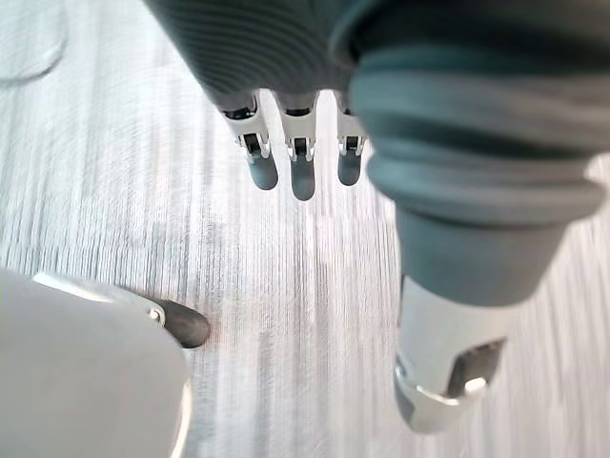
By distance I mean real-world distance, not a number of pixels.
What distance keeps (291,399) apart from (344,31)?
25.12 inches

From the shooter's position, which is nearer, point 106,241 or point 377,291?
point 106,241

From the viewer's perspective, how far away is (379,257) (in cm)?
71.8

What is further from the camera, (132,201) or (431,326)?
(132,201)

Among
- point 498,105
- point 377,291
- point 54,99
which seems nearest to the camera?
point 498,105

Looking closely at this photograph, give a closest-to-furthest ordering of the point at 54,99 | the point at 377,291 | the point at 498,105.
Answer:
the point at 498,105
the point at 54,99
the point at 377,291

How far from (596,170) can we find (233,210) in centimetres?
137.6

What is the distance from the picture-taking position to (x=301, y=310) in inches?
24.00

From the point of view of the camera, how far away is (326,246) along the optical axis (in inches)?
25.92

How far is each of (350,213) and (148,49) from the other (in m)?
0.54

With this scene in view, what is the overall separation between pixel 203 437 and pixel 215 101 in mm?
593

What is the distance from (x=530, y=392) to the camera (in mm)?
876

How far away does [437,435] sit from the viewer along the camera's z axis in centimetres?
69.8

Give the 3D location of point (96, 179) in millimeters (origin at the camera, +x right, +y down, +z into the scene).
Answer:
(-383, -101, 508)

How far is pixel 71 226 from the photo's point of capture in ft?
1.59

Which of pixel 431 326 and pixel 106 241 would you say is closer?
pixel 431 326

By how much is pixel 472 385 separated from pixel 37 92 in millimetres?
723

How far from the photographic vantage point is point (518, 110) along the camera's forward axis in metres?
0.04

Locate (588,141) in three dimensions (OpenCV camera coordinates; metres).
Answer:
(0.040, -0.014, 0.041)

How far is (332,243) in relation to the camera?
0.67m

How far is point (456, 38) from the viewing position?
3.9cm

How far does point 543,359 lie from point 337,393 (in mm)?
778

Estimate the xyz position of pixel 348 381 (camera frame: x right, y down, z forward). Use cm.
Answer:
(7.8, 31.4, 62.5)
